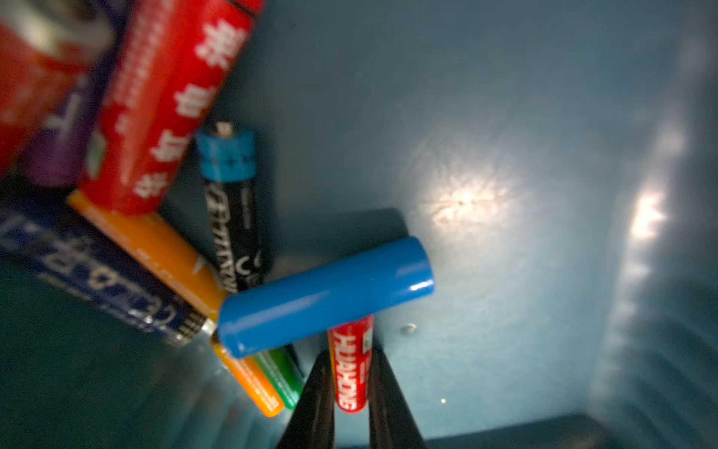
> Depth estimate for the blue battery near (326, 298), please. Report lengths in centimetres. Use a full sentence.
The blue battery near (326, 298) is at a depth of 5.6 cm.
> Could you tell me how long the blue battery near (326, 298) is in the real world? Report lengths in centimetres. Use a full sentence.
The length of the blue battery near (326, 298) is about 5.0 cm.
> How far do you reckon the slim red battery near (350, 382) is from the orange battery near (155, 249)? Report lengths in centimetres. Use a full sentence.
Going straight from the slim red battery near (350, 382) to the orange battery near (155, 249) covers 6.9 cm.
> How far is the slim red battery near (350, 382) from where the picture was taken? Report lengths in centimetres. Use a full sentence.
The slim red battery near (350, 382) has a depth from the camera of 8.4 cm.
